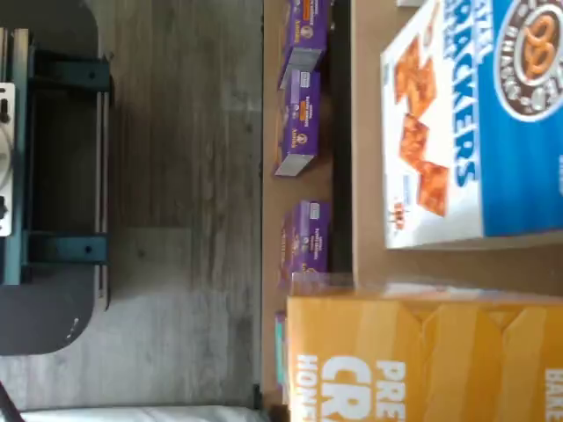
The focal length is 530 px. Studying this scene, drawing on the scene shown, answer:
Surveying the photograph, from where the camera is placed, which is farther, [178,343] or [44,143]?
[178,343]

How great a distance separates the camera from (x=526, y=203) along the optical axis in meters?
0.206

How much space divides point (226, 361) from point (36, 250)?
480 mm

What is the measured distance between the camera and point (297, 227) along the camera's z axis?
83.8 centimetres

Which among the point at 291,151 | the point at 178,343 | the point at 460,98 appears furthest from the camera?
the point at 178,343

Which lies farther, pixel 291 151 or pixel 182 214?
pixel 182 214

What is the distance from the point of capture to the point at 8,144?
0.637m

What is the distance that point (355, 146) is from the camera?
0.373 m

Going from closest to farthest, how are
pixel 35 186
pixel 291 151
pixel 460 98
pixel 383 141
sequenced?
pixel 460 98, pixel 383 141, pixel 35 186, pixel 291 151

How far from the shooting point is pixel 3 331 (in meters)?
0.685

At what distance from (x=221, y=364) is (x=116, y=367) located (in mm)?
196

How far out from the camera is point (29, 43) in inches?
26.38

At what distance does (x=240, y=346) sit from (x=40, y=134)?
54.5 centimetres

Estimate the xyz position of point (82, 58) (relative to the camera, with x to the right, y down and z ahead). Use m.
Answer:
(-0.274, -0.215, 0.708)

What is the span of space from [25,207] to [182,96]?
20.10 inches

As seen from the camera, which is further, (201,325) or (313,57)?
(201,325)

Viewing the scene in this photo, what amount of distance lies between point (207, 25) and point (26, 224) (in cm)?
63.9

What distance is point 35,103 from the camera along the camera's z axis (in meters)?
0.722

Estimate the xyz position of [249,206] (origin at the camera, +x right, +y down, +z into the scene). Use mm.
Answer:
(-82, -30, 1085)

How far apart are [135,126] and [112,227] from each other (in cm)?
20.8

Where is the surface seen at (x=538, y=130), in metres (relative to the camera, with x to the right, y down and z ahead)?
(0.094, -0.034, 0.200)

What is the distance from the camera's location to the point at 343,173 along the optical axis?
0.400 meters

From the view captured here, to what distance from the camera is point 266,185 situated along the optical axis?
3.362 feet
